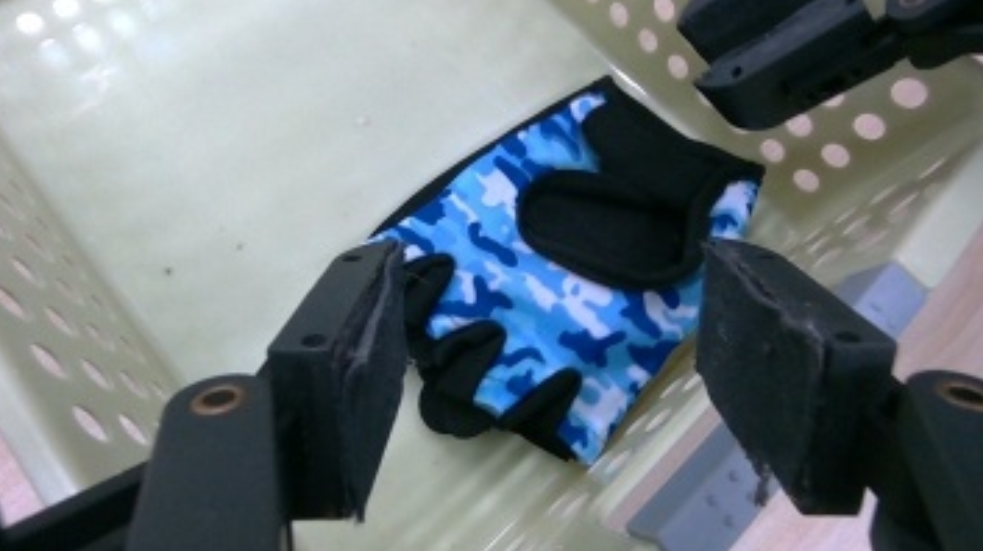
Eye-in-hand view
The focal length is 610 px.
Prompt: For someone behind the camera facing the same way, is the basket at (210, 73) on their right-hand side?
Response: no

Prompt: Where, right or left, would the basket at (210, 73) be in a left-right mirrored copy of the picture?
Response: right

